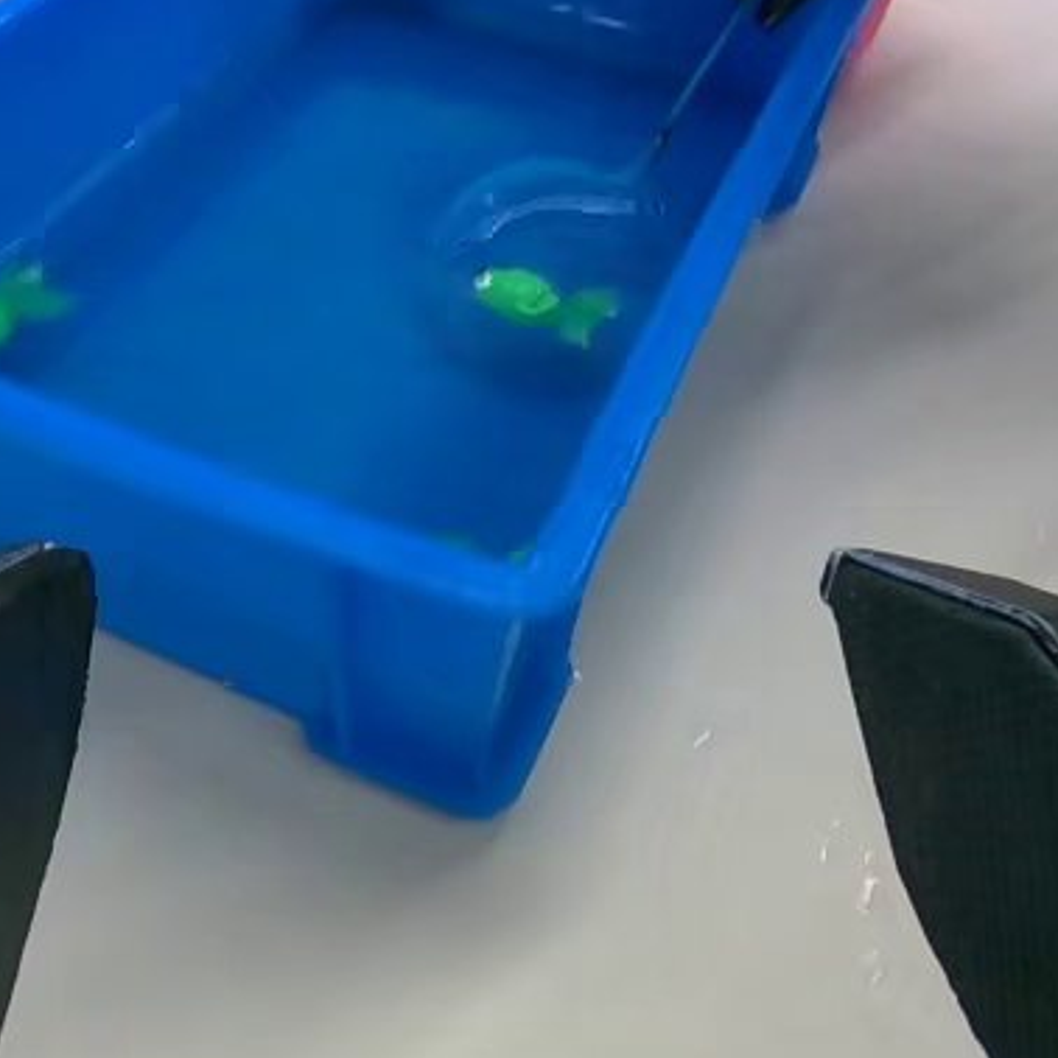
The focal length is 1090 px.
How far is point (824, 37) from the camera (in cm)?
25.7
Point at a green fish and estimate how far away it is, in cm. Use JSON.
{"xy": [519, 292], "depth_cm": 28.7}
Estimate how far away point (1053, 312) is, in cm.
31.5
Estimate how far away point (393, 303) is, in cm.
28.8
